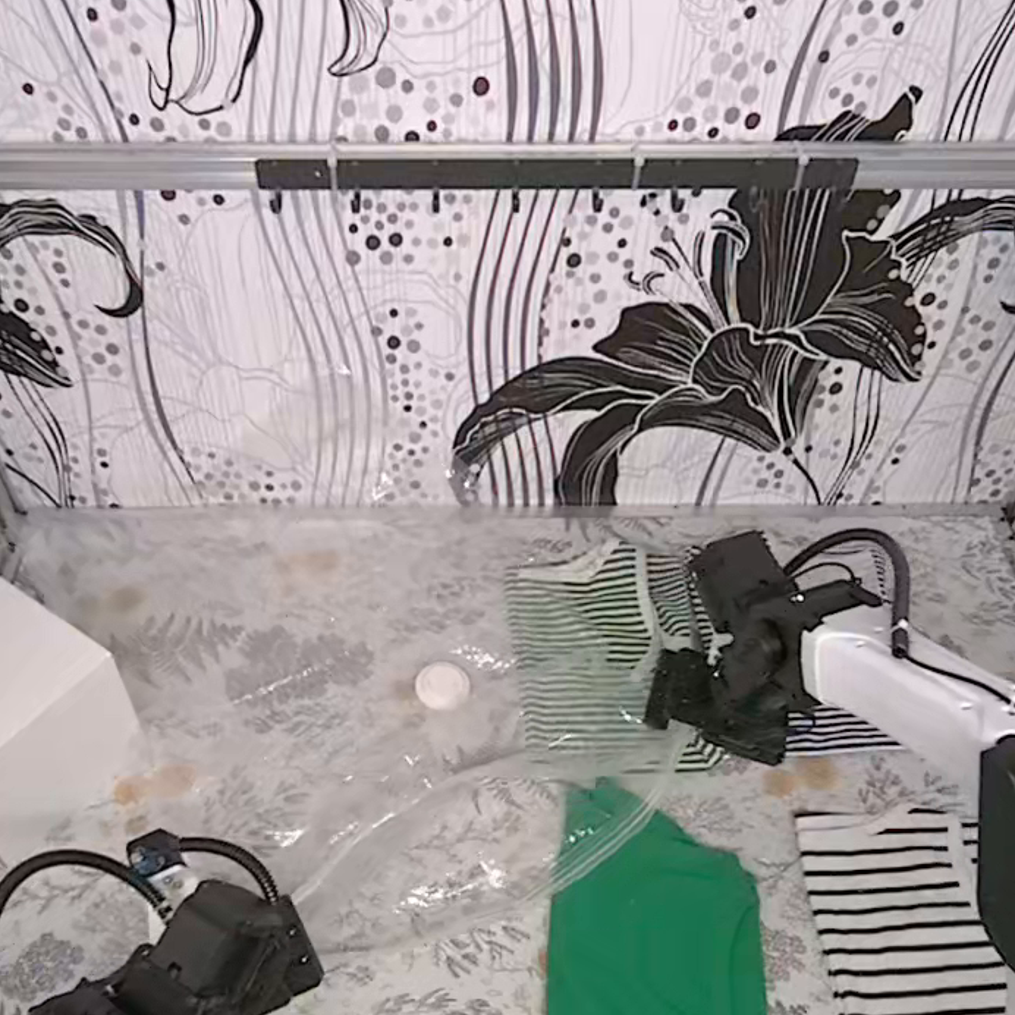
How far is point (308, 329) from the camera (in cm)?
109.6
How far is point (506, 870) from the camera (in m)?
0.956
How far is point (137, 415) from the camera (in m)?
1.172
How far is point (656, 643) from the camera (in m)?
1.088
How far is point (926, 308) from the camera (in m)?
1.081
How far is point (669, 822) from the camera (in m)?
0.962
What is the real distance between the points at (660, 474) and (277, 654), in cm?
48.6
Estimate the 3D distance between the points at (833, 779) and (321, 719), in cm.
49.4
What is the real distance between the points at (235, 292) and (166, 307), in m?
0.071
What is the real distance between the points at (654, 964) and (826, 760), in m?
0.275
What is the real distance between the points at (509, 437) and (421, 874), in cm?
50.3
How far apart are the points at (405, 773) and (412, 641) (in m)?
0.161
